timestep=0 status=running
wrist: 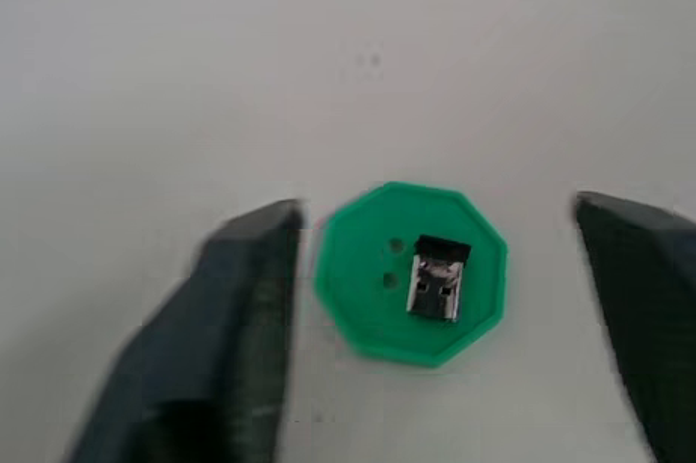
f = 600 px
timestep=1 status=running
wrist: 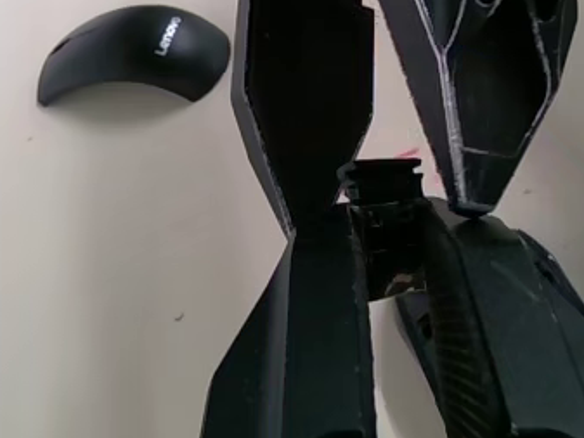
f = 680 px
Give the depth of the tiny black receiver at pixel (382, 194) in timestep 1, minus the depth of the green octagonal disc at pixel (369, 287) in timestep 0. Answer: -4.2 cm
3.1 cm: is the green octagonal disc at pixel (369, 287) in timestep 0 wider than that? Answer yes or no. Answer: Yes
